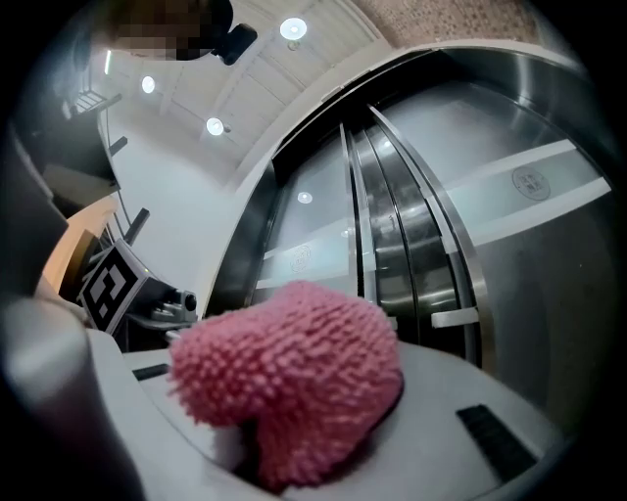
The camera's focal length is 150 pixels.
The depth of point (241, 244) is 90.1 cm.
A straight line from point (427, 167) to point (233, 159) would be 462.0 cm long.
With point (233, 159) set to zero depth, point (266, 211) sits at -226.6 cm.
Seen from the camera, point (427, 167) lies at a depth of 31.1 cm.
